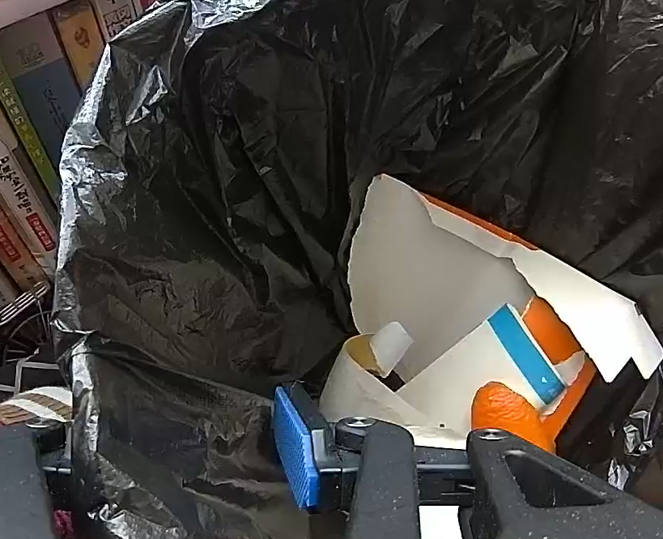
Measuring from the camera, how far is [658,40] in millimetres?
224

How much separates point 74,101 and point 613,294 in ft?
0.899

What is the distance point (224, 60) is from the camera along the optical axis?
17.4 cm

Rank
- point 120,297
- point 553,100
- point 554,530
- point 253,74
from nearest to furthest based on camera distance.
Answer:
point 554,530 → point 120,297 → point 253,74 → point 553,100

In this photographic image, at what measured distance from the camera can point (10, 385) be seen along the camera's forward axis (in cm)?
29.3

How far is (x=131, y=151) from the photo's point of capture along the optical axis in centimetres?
14.3

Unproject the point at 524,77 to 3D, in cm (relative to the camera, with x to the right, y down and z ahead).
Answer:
(9.4, -8.9, 26.7)

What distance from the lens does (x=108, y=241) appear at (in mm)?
126

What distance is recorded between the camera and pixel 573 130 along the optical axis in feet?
0.894

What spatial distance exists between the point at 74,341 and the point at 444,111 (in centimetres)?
22.6

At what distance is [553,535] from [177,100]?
0.143 meters

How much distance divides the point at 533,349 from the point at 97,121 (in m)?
0.230

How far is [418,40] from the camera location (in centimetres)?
25.0

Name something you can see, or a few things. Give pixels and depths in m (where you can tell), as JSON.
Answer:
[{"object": "black trash bag", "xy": [412, 104], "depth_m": 0.275}, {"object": "orange packet", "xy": [515, 415]}, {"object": "torn white carton", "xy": [454, 273], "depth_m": 0.318}]

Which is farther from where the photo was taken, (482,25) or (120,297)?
(482,25)

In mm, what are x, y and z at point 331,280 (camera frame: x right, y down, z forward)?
(0, 5, 288)

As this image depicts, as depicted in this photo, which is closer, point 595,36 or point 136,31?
point 136,31

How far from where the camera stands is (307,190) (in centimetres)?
25.8
